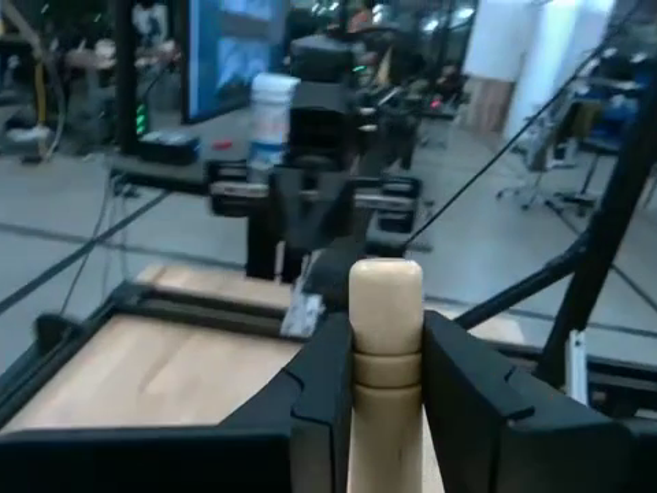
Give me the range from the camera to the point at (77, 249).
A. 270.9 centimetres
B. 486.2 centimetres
A
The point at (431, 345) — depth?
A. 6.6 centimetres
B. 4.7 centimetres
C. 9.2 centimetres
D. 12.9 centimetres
C
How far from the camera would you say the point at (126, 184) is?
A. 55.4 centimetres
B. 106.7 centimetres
B
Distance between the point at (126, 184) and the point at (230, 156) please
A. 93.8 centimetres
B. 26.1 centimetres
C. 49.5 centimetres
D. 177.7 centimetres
B
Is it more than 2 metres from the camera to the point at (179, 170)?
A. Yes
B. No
B
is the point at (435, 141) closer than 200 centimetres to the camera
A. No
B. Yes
A
